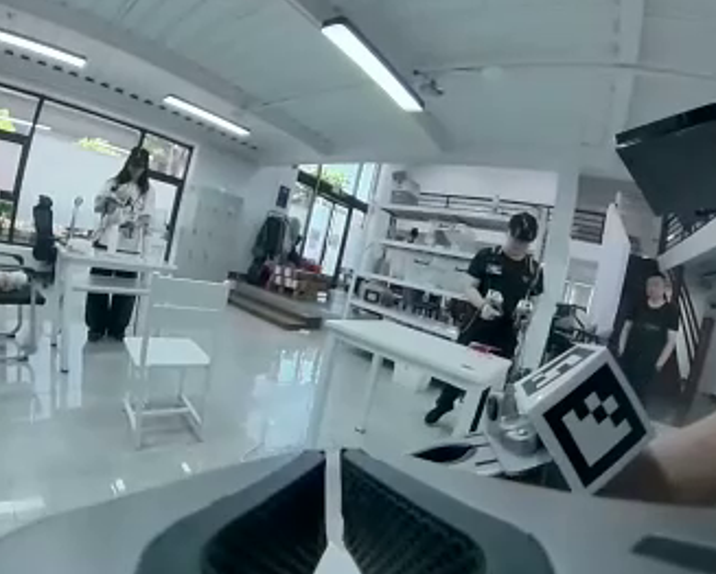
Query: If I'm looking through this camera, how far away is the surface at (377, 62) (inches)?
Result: 81.8 inches
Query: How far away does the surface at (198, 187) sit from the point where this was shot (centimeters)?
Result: 454.2 centimeters
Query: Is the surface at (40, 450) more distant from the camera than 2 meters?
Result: nope
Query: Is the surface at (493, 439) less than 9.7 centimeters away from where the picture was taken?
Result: nope
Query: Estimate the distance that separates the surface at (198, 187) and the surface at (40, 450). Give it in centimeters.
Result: 433.5 centimeters
